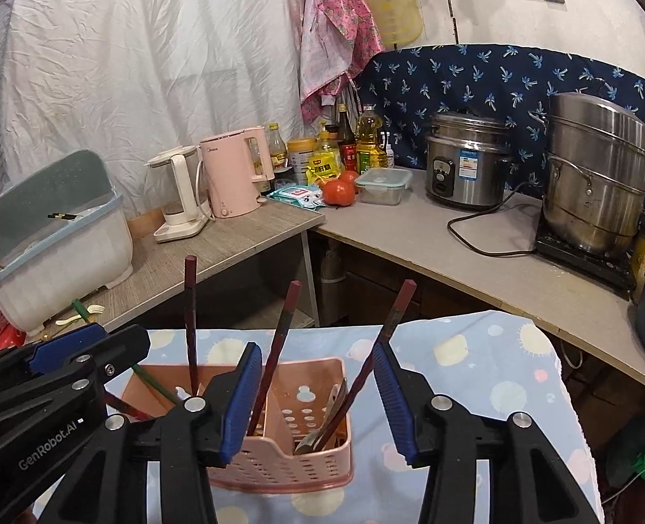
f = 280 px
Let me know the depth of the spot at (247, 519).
189 millimetres
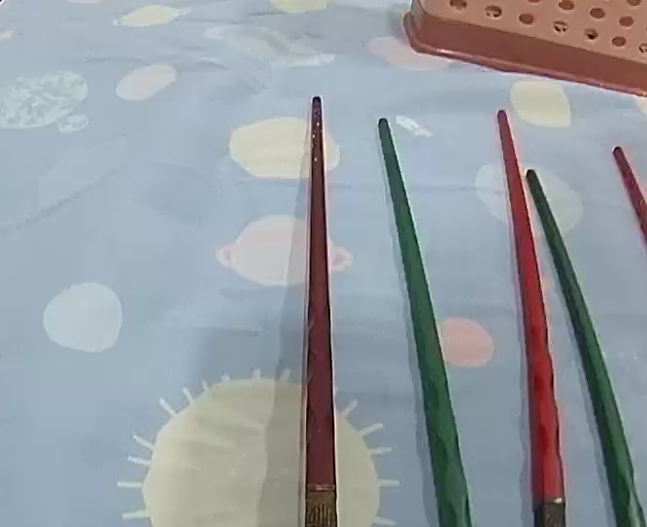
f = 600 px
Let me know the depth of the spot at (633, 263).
217 millimetres
